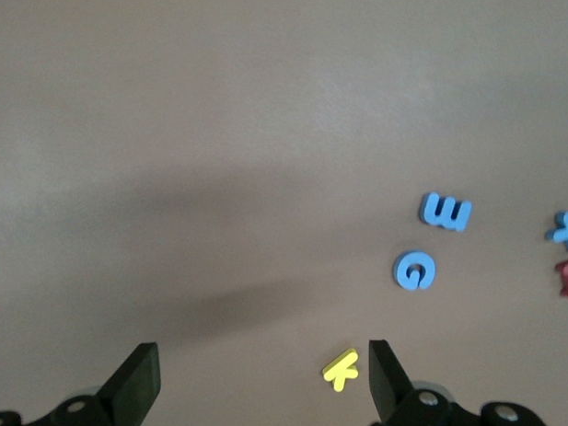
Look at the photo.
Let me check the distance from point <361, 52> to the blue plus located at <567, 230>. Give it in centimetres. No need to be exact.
About 22 cm.

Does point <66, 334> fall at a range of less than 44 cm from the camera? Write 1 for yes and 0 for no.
1

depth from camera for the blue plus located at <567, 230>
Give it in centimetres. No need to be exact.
About 28 cm.

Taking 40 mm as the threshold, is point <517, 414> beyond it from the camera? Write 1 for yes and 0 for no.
1

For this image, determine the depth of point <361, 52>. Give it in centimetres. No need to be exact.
About 26 cm.

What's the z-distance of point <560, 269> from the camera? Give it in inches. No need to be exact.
About 12 in.

